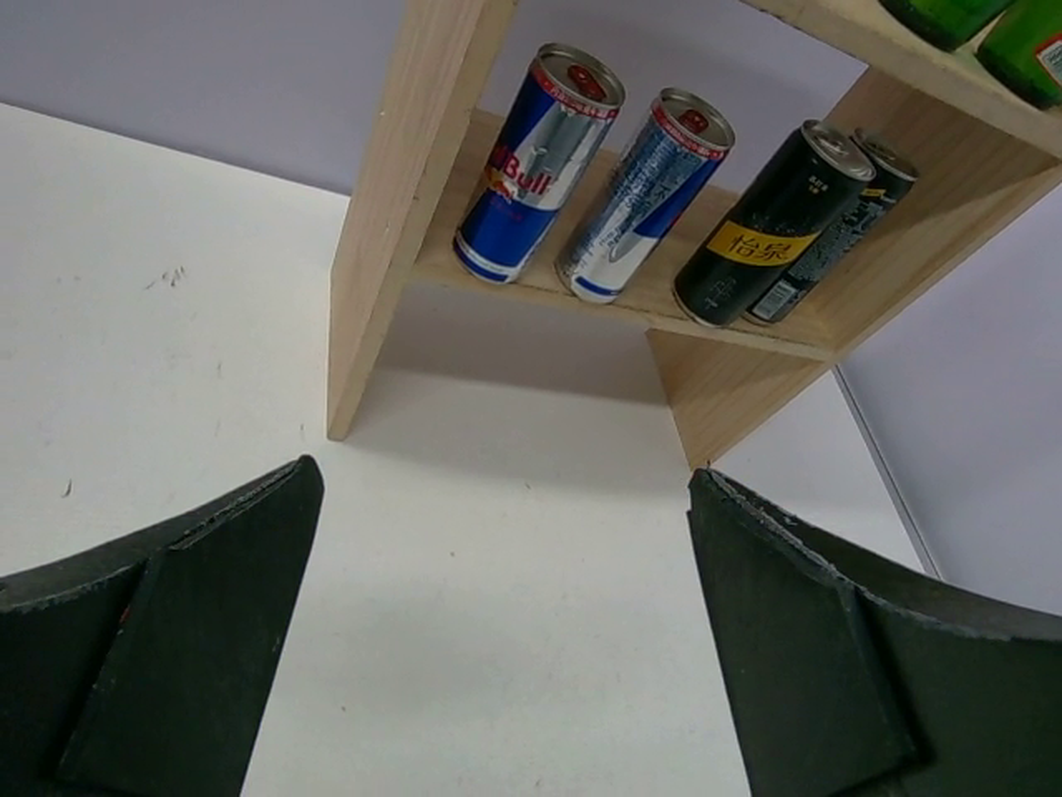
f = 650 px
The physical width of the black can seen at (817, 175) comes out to 5 cm.
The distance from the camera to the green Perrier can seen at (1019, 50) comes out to 37 cm.
